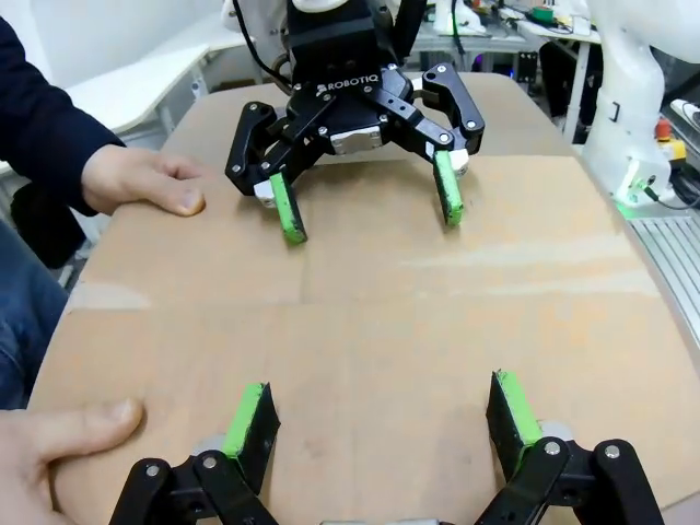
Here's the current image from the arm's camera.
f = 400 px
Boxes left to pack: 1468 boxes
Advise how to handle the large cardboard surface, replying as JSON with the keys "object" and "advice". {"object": "cardboard", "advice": "Support it from both sides and grip gently at the edges to avoid bending or denting it."}
In this picture, how far from the camera is point [662, 478]? 11.4cm
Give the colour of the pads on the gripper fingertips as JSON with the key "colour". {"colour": "green"}
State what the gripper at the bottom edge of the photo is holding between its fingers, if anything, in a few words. Nothing, its fingers are open
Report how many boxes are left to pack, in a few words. 1468 boxes
